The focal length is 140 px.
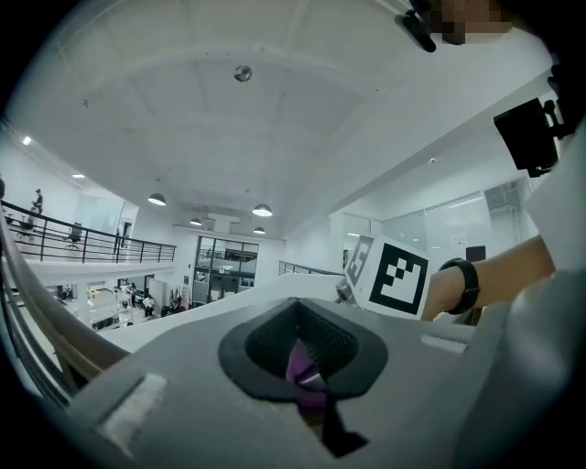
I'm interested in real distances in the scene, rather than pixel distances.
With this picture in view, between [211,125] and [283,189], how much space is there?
9.286ft

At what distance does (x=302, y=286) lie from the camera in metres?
1.617

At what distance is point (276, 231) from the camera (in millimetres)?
7435

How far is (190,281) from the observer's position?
601.9 cm

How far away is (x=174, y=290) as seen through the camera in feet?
17.834

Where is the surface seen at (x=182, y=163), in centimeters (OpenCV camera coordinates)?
(-340.2, -204.1, 327.2)

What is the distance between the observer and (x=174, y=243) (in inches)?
236.60

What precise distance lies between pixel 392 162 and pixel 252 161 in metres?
3.294

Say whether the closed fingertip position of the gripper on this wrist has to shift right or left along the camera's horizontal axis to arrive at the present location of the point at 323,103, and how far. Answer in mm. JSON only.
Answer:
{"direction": "right", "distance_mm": 478}

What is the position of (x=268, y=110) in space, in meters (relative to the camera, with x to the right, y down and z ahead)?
(-0.489, -2.226, 2.061)

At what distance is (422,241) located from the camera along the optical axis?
230.5cm

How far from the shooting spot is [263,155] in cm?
318.4

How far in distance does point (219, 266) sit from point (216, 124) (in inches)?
265.25

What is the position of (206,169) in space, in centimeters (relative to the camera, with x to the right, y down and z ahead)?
(-272.6, -187.6, 364.1)

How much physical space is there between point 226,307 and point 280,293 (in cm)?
63.7

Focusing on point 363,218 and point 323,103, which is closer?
point 323,103

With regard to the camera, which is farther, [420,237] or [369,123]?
[420,237]

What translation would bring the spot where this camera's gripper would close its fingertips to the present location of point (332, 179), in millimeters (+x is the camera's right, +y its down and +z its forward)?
(706, -1042, 2394)

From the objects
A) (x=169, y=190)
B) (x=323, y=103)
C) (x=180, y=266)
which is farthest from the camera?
(x=180, y=266)

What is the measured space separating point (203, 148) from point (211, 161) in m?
0.483

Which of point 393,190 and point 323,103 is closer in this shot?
point 323,103

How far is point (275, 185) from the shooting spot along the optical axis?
441.8cm

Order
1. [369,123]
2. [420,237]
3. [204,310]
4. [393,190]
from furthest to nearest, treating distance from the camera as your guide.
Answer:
[393,190] → [420,237] → [369,123] → [204,310]

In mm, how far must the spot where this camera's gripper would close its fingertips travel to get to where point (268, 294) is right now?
1576

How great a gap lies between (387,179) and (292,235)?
4756mm

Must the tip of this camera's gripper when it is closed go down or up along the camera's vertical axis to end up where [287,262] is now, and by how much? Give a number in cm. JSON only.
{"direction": "down", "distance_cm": 132.5}

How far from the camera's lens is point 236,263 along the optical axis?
23.444ft
